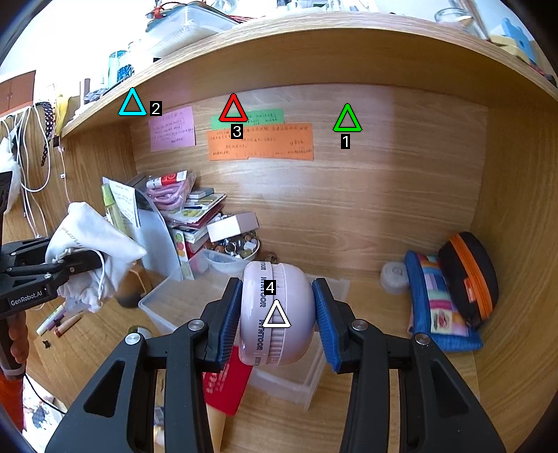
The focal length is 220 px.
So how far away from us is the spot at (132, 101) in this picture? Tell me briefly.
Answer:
That's 21.2 cm.
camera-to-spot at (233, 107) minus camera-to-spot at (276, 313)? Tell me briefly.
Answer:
It's 24.9 cm deeper.
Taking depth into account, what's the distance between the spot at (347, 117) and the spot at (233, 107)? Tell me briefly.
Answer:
Estimated: 20.1 cm.
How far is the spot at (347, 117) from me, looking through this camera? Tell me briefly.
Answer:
I'd estimate 29.1 cm.
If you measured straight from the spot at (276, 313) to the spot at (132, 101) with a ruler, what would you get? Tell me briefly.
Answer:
Estimated: 32.1 cm.
